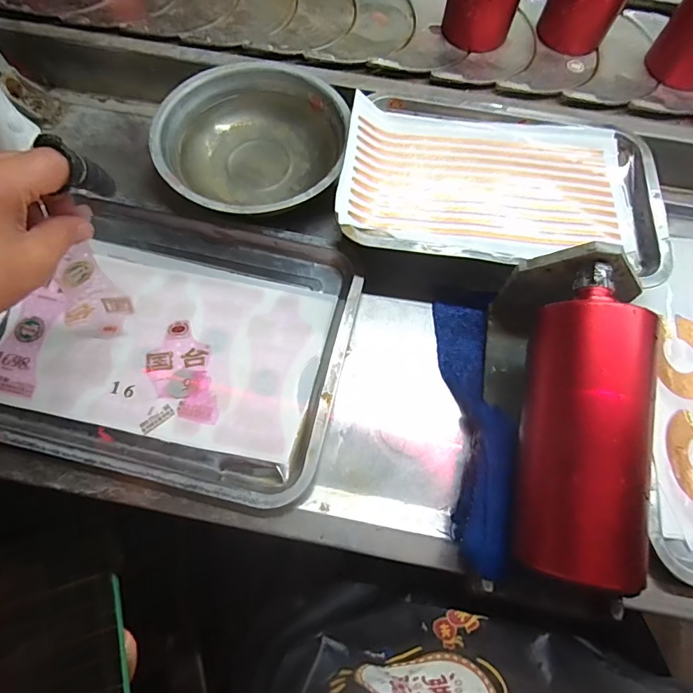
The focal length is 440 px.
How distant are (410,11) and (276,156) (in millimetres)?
281

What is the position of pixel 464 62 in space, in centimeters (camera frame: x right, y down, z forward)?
(14.3, -34.5, 53.6)

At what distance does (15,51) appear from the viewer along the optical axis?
1.861ft

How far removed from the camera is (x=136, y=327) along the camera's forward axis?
16.45 inches

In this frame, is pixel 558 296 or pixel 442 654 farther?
pixel 558 296

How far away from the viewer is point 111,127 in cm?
51.9

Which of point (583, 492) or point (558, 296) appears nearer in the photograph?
point (583, 492)

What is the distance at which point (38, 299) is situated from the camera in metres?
0.426

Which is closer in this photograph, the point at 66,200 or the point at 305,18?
the point at 66,200

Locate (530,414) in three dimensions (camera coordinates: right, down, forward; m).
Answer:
(0.130, 0.047, 0.311)

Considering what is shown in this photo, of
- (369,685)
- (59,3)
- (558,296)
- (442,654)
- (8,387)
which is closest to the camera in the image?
(369,685)

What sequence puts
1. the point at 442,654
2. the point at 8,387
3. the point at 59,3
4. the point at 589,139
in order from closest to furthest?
1. the point at 442,654
2. the point at 8,387
3. the point at 589,139
4. the point at 59,3

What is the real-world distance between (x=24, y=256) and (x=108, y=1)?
0.517 m

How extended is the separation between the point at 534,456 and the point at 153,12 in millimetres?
674

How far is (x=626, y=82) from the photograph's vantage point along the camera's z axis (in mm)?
528

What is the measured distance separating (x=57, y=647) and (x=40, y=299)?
36.1 centimetres

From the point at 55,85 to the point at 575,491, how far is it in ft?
2.467

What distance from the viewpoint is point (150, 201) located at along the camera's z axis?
0.461 m

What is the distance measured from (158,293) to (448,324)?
0.939ft

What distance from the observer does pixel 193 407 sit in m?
0.392

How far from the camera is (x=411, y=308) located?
0.441 metres

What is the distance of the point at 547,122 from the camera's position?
47.3cm

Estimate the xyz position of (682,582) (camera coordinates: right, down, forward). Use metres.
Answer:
(0.254, 0.179, 0.336)
